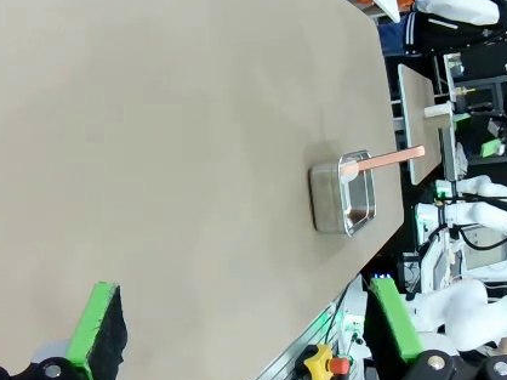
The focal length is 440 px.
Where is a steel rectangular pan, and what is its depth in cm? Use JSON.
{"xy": [328, 199], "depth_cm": 65.6}
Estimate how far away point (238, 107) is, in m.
0.525
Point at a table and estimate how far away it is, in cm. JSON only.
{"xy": [120, 90], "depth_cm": 36.8}
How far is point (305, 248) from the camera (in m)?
0.643
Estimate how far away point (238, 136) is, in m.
0.519
